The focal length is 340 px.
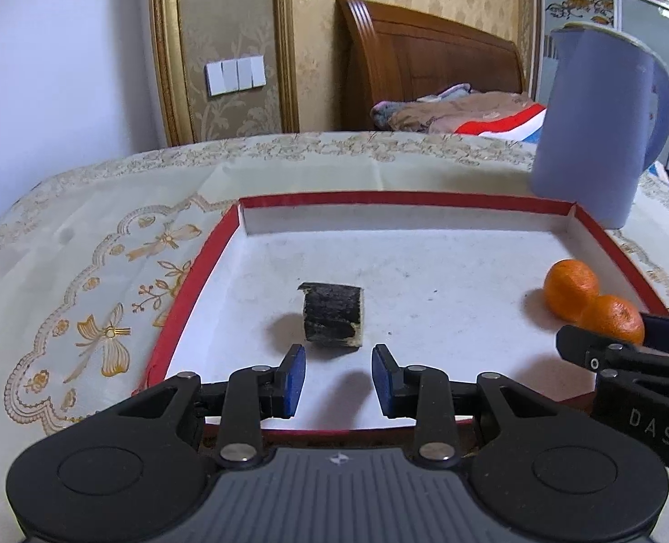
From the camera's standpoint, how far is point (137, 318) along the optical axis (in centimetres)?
21.2

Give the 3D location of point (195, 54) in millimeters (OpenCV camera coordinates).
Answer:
(-353, -547, 678)

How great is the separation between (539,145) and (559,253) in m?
0.181

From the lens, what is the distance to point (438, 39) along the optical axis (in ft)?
4.015

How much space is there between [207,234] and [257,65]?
749mm

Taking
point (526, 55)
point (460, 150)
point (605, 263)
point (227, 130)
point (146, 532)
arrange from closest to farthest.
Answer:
point (146, 532) < point (605, 263) < point (460, 150) < point (227, 130) < point (526, 55)

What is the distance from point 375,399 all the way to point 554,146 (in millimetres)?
354

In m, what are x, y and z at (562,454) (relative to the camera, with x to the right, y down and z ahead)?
(0.046, 0.037, 0.050)

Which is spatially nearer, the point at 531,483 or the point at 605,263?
the point at 531,483

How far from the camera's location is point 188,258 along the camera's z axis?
271 mm

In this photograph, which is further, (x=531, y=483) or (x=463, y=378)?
(x=463, y=378)

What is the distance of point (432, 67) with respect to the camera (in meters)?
1.238

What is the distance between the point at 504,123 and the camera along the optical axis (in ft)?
3.581

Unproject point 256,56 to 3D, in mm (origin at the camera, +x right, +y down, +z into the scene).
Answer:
(-220, -601, 794)

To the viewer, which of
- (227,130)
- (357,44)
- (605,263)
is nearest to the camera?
(605,263)

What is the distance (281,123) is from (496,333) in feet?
3.119

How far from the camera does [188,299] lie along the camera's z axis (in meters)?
0.190

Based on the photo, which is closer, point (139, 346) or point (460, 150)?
point (139, 346)

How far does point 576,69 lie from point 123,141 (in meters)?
0.967

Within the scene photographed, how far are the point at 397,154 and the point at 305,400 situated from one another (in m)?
0.379

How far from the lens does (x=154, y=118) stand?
742 mm

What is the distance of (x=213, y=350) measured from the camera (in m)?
0.193

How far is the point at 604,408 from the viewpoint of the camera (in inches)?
3.48
